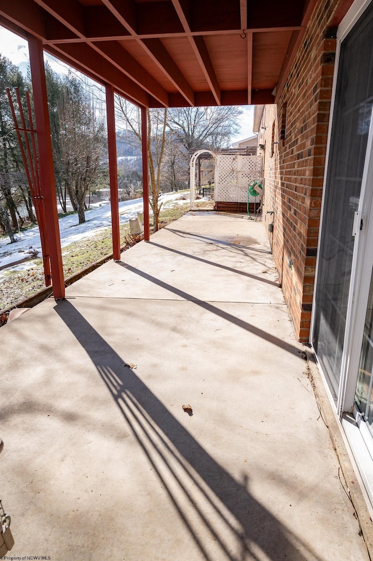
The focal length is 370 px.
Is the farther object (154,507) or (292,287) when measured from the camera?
(292,287)

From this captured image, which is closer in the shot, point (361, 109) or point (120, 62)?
point (361, 109)

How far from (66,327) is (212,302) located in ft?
5.30

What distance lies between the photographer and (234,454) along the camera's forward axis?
1939 mm

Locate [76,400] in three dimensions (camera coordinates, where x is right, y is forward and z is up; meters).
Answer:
(-0.72, 2.42, -0.79)

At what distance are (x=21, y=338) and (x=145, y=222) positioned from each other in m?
4.97

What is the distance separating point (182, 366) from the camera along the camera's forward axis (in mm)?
2834

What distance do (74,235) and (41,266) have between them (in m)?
5.84

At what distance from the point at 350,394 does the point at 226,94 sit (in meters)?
6.62

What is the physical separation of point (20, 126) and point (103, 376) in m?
17.9

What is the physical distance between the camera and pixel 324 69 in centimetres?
252

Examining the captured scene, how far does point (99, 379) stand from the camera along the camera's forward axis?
2674 mm

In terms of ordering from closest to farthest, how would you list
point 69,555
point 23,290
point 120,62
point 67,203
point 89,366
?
point 69,555, point 89,366, point 120,62, point 23,290, point 67,203

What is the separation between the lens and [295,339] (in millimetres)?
3238

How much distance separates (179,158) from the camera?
31.5 metres

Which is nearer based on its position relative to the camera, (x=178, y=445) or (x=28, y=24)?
(x=178, y=445)

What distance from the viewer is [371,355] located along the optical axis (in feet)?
5.75

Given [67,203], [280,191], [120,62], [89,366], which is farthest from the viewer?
[67,203]

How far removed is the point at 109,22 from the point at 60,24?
492 mm

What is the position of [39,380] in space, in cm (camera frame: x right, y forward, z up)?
(-106, 265, -72)

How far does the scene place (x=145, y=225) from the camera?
791 centimetres

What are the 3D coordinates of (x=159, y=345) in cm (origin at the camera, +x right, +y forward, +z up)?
(-23, 317, -56)

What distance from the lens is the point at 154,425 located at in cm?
219
